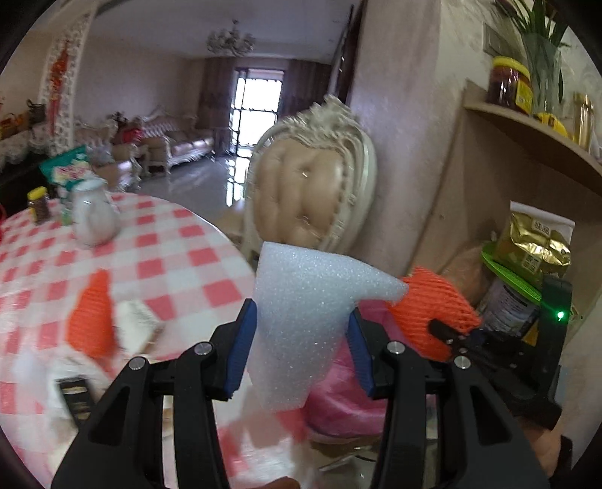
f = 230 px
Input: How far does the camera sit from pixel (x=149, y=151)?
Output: 116.4 in
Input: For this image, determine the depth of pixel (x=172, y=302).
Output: 12.4 in
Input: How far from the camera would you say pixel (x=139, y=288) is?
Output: 12.6 in
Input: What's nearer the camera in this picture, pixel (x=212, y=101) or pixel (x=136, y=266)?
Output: pixel (x=136, y=266)
